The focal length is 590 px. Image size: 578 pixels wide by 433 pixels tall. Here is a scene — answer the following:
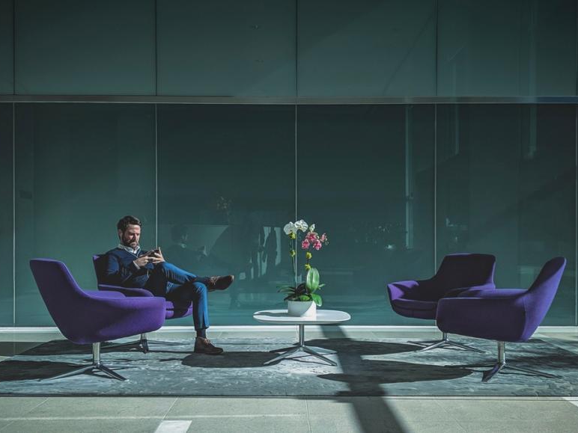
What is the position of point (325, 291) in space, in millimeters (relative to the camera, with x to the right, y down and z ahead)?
(404, 836, 6547)

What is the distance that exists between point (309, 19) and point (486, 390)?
441cm

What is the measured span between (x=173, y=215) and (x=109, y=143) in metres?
1.07

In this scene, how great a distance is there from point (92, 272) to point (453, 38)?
15.8ft

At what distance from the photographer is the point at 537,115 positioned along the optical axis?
21.9 feet

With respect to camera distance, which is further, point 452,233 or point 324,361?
point 452,233

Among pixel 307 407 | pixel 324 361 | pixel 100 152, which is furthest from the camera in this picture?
pixel 100 152

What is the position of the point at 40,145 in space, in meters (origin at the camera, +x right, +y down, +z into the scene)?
(-2.77, -0.79, 6.49)

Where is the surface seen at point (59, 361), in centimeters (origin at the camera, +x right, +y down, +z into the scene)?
(-187, 118, 472)

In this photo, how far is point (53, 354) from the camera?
500cm

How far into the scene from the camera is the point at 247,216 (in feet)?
21.3

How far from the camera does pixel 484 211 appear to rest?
260 inches

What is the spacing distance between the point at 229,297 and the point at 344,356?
1919 mm

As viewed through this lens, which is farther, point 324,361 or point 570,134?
point 570,134

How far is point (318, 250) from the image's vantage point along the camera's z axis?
6.57 m

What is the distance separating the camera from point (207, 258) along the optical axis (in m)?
6.49

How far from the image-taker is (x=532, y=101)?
6633 millimetres

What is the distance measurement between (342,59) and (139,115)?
7.72 ft

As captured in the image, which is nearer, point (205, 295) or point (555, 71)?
point (205, 295)

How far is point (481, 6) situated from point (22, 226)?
5695 millimetres

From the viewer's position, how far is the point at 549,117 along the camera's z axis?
668cm

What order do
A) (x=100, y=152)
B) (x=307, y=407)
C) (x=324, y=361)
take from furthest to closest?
(x=100, y=152) > (x=324, y=361) > (x=307, y=407)

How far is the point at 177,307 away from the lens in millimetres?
5073
